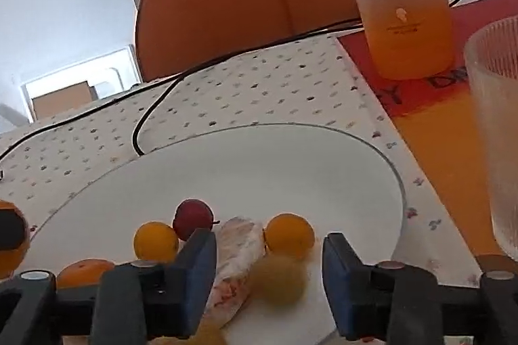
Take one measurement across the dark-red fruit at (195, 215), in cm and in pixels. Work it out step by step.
Physical size ~ 2.3 cm
Opposite edges: (172, 226), (210, 209)
Apparent size = sqrt((210 - 172)**2 + (226 - 209)**2) = 42 px
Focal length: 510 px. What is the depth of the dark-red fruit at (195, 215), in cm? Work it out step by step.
Depth = focal length * physical size / apparent size = 510 * 2.3 / 42 = 27.9 cm
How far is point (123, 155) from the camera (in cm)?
42.9
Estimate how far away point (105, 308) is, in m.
0.08
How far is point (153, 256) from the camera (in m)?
0.26
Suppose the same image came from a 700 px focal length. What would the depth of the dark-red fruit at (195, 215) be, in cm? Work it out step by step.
Depth = focal length * physical size / apparent size = 700 * 2.3 / 42 = 38.3 cm
